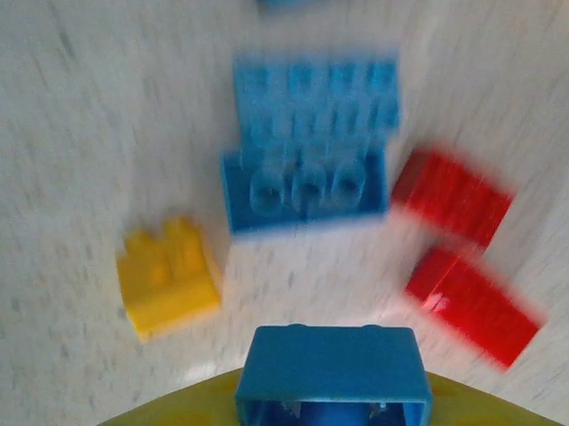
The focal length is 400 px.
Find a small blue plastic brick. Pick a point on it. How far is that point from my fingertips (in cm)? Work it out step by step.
Where the fingertips would meet: pixel (334, 392), depth ~ 9.3 cm
Small blue plastic brick: pixel (334, 399), depth ~ 6.4 cm
Forward = object depth - fingertip depth = 6.4 - 9.3 = -2.9 cm
Right of the fingertips ~ 0.0 cm
Down from the fingertips ~ -0.9 cm
Distance = sqrt(forward**2 + right**2 + down**2) = sqrt((-2.9)**2 + 0.0**2 + (-0.9)**2) = 3.0 cm
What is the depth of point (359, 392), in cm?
6.4
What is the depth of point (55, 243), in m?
0.157
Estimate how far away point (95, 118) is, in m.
0.151
